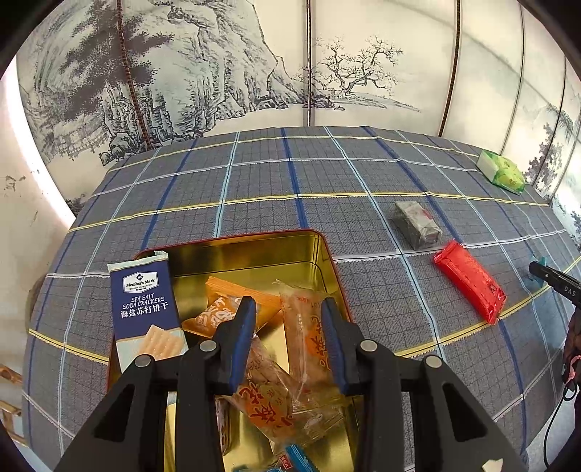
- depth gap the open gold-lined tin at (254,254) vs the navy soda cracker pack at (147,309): 0.070m
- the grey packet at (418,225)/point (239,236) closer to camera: Point (239,236)
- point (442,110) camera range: 0.533m
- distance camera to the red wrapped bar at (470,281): 0.186m
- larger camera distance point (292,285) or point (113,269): Point (292,285)
